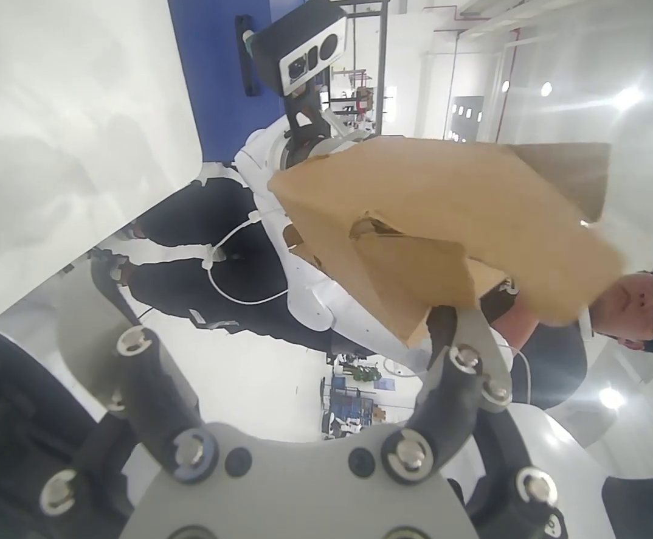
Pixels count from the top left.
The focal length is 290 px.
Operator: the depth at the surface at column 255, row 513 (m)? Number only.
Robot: 0.051
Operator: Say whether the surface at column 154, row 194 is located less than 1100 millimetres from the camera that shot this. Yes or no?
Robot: yes
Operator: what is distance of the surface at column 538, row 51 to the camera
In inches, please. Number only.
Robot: 209.2
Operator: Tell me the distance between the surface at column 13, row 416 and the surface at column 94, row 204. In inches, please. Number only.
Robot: 22.8
